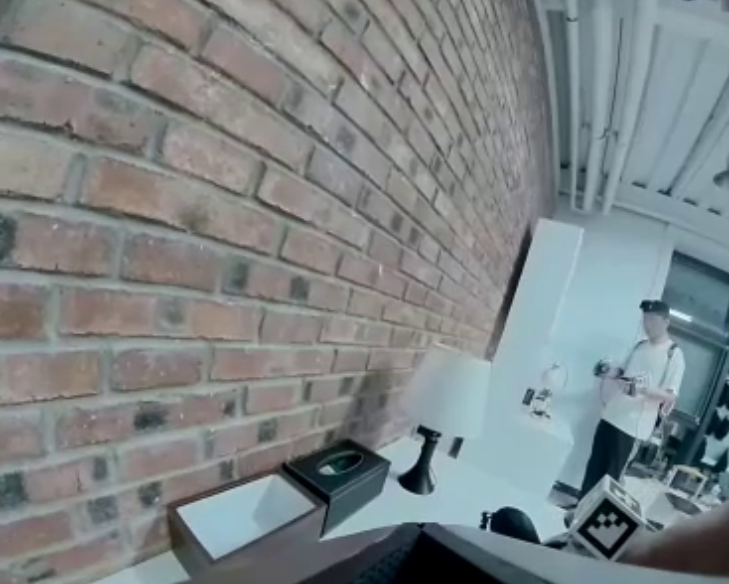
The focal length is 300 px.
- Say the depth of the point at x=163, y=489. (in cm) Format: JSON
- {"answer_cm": 31.7}
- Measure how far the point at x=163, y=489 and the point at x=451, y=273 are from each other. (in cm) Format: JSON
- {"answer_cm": 89.3}
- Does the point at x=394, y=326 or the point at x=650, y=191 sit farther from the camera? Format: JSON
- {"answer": "point at x=650, y=191"}
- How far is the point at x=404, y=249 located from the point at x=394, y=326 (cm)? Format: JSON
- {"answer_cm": 18.6}
